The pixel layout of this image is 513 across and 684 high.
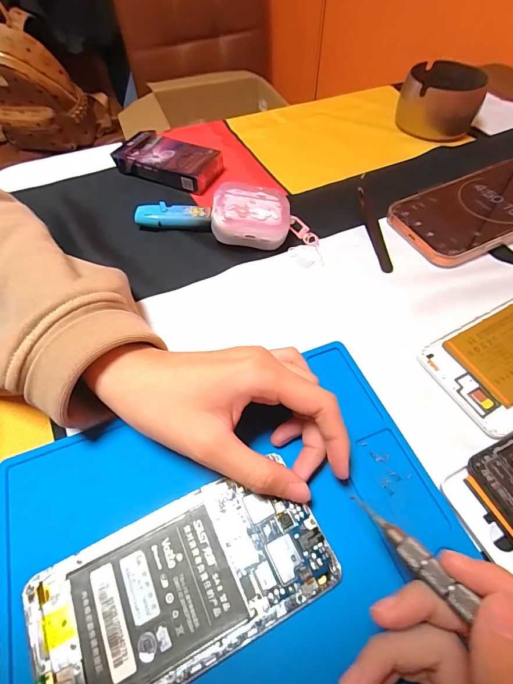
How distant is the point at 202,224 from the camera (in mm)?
329

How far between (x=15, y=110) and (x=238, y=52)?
0.615 meters

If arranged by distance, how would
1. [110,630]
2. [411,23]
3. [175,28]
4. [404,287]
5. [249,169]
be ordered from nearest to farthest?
1. [110,630]
2. [404,287]
3. [249,169]
4. [175,28]
5. [411,23]

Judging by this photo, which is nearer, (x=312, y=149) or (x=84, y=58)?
(x=312, y=149)

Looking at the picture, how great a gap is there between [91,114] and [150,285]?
3.169 feet

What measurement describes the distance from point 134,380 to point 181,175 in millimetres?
244

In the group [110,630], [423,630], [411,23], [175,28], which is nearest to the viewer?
[423,630]

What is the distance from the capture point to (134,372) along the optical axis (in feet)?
0.647

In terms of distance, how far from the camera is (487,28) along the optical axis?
1277 millimetres

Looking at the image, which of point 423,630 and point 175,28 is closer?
point 423,630

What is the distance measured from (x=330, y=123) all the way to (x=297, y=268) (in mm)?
241

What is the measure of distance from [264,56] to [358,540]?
129.0 cm

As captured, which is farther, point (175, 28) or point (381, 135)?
point (175, 28)

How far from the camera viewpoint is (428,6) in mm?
1232

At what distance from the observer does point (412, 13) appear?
4.150 ft

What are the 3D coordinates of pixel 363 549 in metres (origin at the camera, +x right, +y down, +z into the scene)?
(0.055, 0.107, 0.190)

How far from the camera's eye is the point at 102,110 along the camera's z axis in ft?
3.286

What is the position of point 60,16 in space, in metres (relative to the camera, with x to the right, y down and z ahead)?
(-0.528, -0.876, 0.992)

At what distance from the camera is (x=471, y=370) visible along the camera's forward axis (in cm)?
24.4

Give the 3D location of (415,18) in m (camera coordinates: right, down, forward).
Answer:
(0.547, -1.112, 1.268)

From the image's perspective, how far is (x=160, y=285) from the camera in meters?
0.294

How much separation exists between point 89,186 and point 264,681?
41.9 centimetres

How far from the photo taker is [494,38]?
4.291 feet
